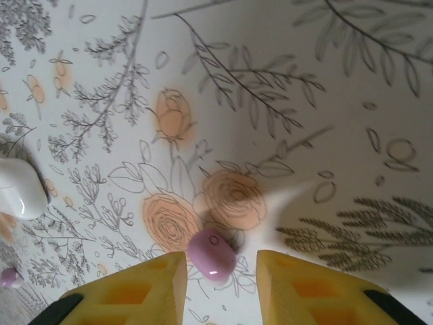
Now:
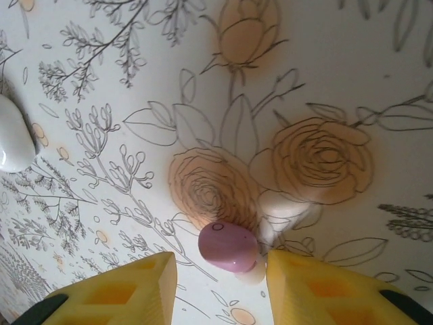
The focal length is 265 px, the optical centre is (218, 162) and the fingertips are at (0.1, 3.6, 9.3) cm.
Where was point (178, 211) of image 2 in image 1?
[154, 242]
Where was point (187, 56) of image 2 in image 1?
[142, 132]
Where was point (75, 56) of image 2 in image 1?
[72, 132]
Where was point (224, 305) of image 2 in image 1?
[200, 321]
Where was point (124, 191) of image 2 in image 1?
[114, 229]
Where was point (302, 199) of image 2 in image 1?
[230, 227]
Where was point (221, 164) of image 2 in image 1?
[175, 204]
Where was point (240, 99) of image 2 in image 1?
[178, 160]
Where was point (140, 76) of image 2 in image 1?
[115, 145]
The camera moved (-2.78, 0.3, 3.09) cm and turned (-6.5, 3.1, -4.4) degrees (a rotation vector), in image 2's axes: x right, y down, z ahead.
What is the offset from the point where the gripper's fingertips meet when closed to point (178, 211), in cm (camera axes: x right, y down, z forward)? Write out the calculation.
Match in image 1: (154, 242)
Lens distortion: small
Corrected for the turn = (154, 242) rotated by (6.5, -3.1, 4.4) degrees = (136, 206)
Parallax in x = 136 - 178 = -42 px
Pixels from centre = 136 - 218 = -82 px
Depth = (focal length × move right - pixels from centre × move ahead) / parallax = (265 × (-2.78) - (-82) × 3.09) / (-42) = (-736.7 - (-253.38)) / (-42) = -483.32 / (-42) = 11.5 cm
Right of the camera = (x - centre x) × depth / focal length = (178 - 218) × 11.5 / 265 = -1.7 cm
Down from the camera = (y - centre y) × depth / focal length = (211 - 162) × 11.5 / 265 = 2.1 cm
From the fingertips = (right, down, depth) - fingertips = (-1.7, 2.1, 11.5) - (0.1, 3.6, 9.3) = (-1.8, -1.5, 2.2) cm
Would closing now pinch that exact spot? no
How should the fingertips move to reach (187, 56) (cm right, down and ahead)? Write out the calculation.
Match in image 1: (142, 132)
Lens distortion: small
Corrected for the turn = (142, 132) rotated by (6.5, -3.1, 4.4) degrees = (128, 94)
Parallax in x = 128 - 187 = -59 px
Pixels from centre = 128 - 218 = -90 px
Depth = (focal length × move right - pixels from centre × move ahead) / parallax = (265 × (-2.78) - (-90) × 3.09) / (-59) = (-736.7 - (-278.1)) / (-59) = -458.6 / (-59) = 7.8 cm
Right of the camera = (x - centre x) × depth / focal length = (187 - 218) × 7.8 / 265 = -0.9 cm
Down from the camera = (y - centre y) × depth / focal length = (56 - 162) × 7.8 / 265 = -3.1 cm
From the fingertips = (right, down, depth) - fingertips = (-0.9, -3.1, 7.8) - (0.1, 3.6, 9.3) = (-1.0, -6.7, -1.5) cm
Would closing now pinch that exact spot? no
